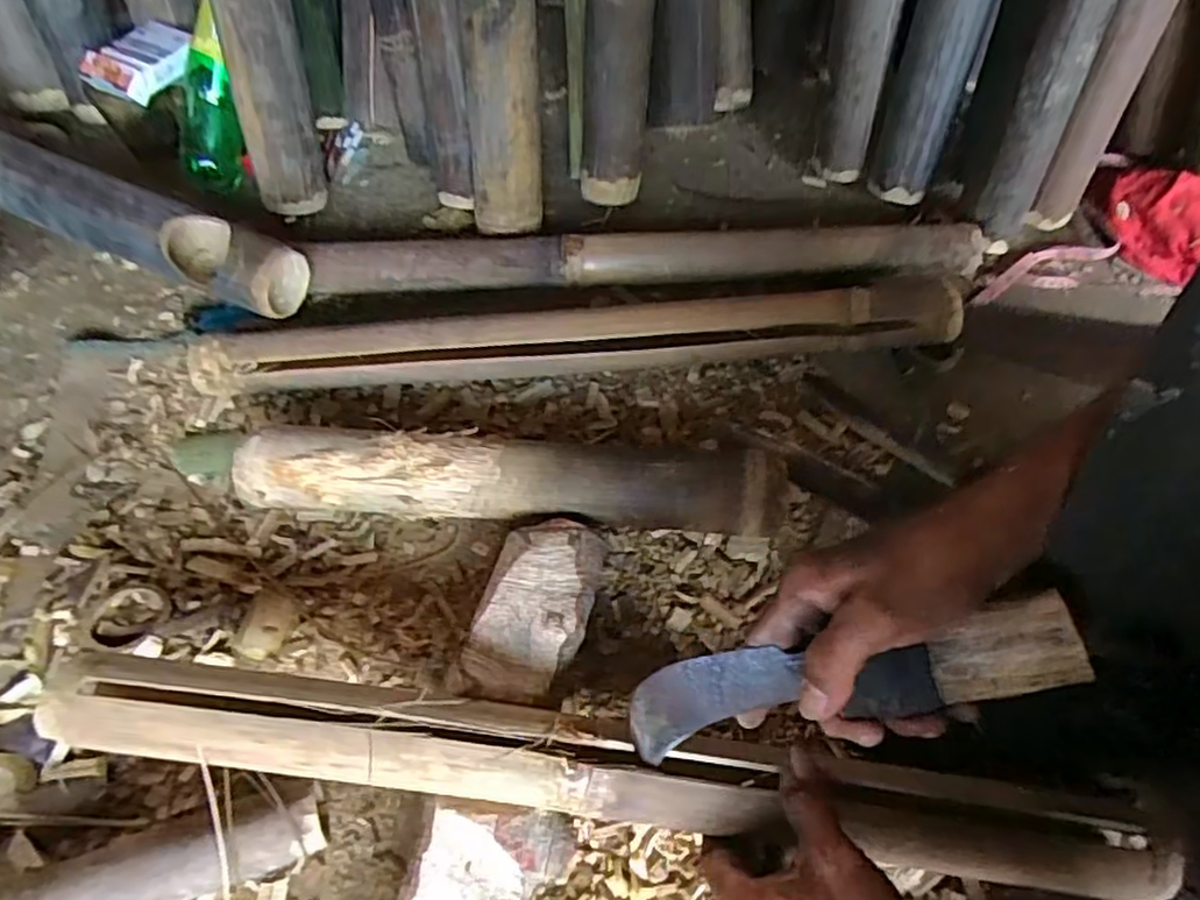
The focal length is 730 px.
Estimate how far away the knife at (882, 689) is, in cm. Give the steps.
Opposite edges: (629, 720), (1079, 635)
True size across the view ≈ 23.2 cm
Size in the image = √((1079 − 629)² + (720 − 635)²) = 458 px
Distance = focal length × true size ÷ size in the image = 730 × 23.2 ÷ 458 = 37.0 cm
